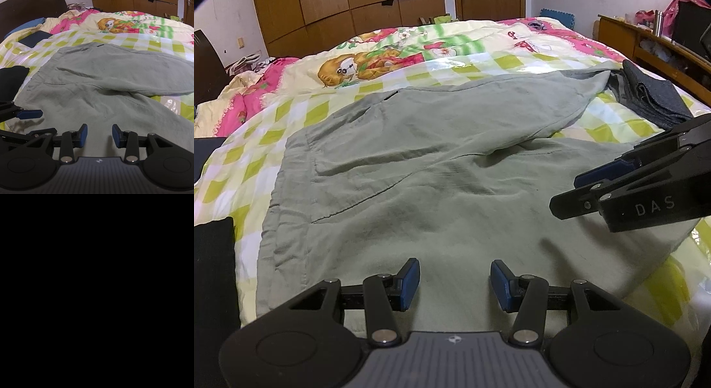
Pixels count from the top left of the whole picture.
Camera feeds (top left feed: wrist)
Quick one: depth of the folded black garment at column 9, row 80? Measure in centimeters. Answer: 33.0
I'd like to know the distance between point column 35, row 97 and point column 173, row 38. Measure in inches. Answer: 25.4
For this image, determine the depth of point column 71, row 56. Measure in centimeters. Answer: 37.0
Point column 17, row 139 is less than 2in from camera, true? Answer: no
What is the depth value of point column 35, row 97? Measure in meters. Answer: 0.266
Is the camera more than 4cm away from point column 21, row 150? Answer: yes
